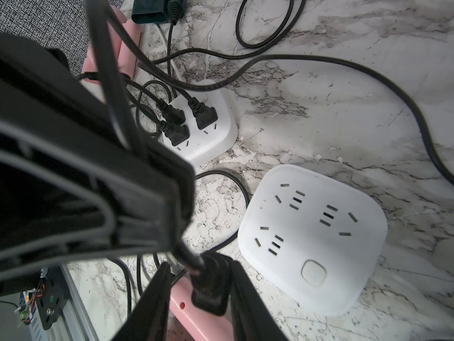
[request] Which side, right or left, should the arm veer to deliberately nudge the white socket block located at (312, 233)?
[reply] Right.
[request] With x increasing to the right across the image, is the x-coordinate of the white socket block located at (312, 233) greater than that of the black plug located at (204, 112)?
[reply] Yes.
